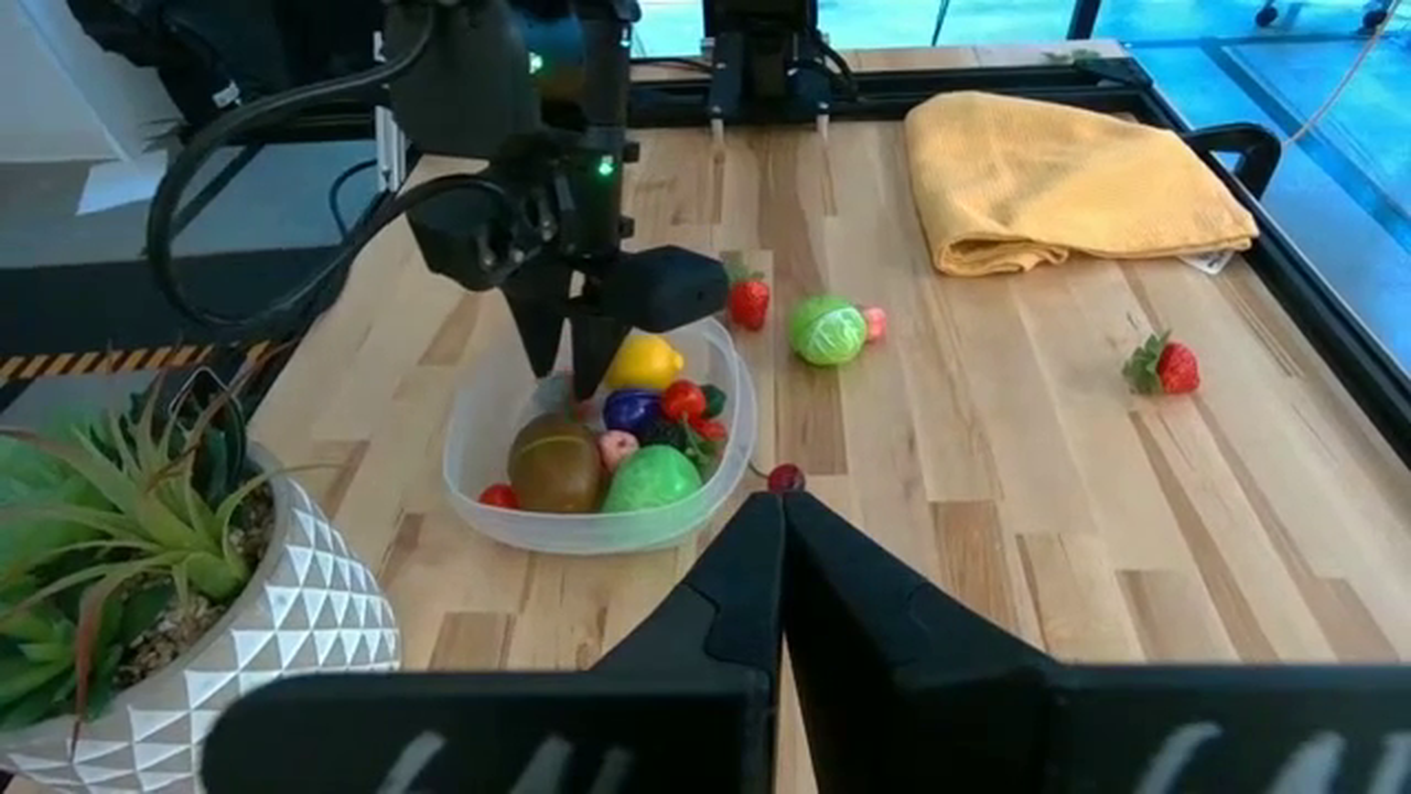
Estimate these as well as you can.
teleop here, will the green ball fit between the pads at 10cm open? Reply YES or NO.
YES
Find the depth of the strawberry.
50.2cm
